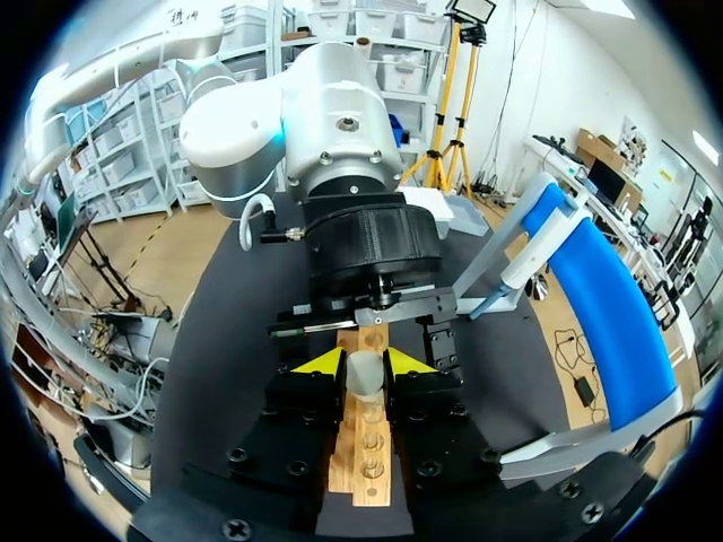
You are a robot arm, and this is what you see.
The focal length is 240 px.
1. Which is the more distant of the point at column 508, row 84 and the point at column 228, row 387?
The point at column 508, row 84.
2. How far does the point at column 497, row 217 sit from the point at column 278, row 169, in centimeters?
203 centimeters.
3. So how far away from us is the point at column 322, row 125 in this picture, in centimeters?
15 centimeters.
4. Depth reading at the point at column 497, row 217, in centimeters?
205 centimeters.
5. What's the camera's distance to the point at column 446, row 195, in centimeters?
60 centimeters.
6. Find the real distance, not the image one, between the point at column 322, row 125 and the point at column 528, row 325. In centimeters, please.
46 centimeters.
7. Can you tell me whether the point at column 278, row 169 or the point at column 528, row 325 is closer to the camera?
The point at column 528, row 325.
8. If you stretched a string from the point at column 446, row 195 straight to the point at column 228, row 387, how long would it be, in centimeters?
65 centimeters.
